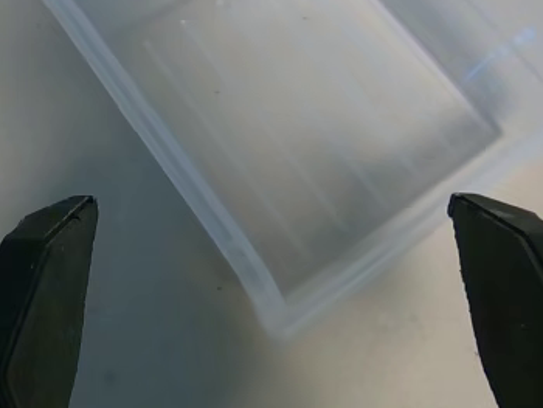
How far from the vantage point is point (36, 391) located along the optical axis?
0.296ft

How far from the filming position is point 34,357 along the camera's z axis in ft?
0.297

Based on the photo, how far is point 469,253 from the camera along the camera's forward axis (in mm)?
119

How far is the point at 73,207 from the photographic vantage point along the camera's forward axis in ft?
0.384

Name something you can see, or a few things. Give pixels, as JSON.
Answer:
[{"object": "box", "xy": [304, 79]}]

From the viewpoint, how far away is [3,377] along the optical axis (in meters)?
0.079

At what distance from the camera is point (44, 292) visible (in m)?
0.097

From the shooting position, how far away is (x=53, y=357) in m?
0.099
